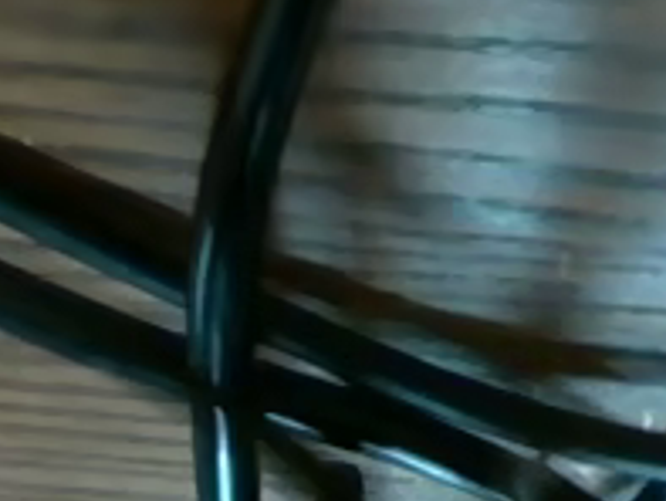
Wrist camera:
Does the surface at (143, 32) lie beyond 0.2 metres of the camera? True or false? False
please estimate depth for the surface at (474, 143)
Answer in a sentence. The range from the camera to the surface at (474, 143) is 8.0 centimetres.
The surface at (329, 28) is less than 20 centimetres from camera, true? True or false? True
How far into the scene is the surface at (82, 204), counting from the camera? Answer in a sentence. The surface at (82, 204) is at a depth of 9.1 centimetres.
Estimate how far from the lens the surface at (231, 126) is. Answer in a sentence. From the viewpoint of this photo, the surface at (231, 126) is 8.0 centimetres away.
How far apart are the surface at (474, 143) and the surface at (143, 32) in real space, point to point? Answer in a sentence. Measured in 3D, the distance from the surface at (474, 143) to the surface at (143, 32) is 2.5 centimetres.
